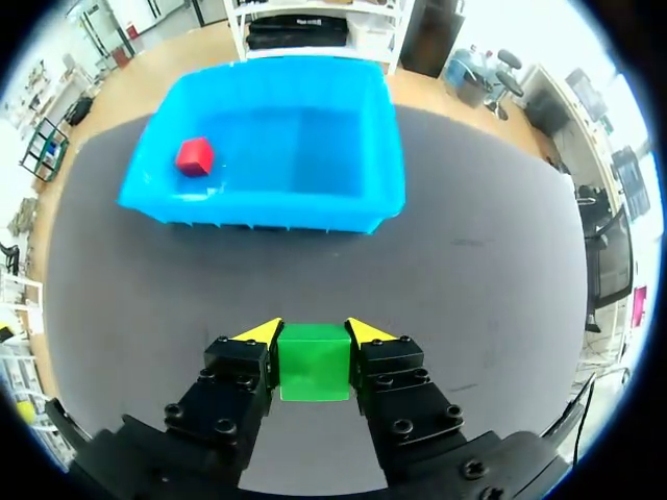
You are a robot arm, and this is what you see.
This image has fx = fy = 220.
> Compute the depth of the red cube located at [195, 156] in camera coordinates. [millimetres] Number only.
180
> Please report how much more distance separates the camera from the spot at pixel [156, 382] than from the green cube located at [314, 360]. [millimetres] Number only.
71
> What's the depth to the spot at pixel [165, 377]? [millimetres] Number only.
161
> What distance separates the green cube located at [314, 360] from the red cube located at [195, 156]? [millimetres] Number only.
205
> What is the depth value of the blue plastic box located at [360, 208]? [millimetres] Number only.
133
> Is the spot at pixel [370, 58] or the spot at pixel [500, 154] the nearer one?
spot at pixel [500, 154]
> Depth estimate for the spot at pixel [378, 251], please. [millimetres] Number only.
197
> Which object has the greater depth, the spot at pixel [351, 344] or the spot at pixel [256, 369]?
spot at pixel [351, 344]
